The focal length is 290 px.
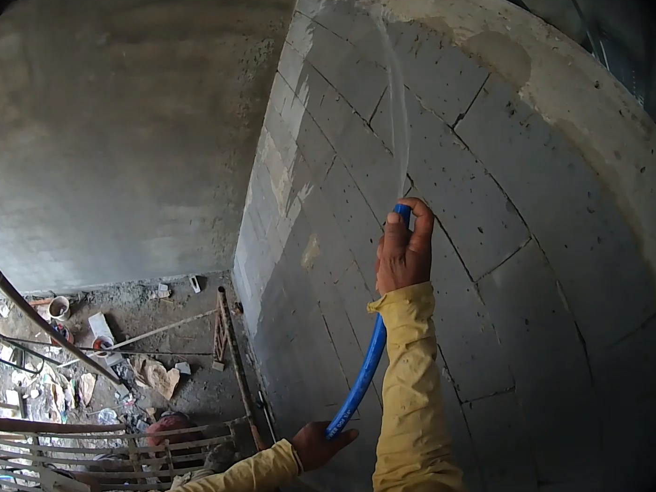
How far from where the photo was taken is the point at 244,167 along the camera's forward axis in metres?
2.014

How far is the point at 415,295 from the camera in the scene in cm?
31.6

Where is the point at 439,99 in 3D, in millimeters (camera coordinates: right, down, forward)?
(306, -376, 643)

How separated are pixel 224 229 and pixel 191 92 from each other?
1350 mm

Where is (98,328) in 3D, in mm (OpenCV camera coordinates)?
(-2200, 821, 2063)

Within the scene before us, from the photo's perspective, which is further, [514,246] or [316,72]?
[316,72]

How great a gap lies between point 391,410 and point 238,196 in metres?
2.157

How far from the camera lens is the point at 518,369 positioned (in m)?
0.528

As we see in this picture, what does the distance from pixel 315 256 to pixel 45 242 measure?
2.373 m

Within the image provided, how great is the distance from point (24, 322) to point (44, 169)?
2094 millimetres

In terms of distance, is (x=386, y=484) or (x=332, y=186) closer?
(x=386, y=484)

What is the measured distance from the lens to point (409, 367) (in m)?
0.312

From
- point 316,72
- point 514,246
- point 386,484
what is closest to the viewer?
point 386,484

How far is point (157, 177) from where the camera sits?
1.719 metres

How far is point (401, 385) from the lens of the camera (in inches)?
12.29

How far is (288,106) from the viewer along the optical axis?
54.64 inches

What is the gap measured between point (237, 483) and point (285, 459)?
83mm

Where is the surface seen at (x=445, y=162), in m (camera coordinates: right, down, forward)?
(0.306, -0.210, 0.672)

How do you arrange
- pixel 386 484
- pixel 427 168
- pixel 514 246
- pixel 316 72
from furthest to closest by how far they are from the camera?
pixel 316 72 > pixel 427 168 > pixel 514 246 > pixel 386 484

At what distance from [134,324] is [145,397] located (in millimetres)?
801

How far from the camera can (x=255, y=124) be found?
1.728m

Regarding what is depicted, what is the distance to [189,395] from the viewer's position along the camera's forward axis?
90.77 inches

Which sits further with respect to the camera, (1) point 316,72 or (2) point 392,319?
(1) point 316,72
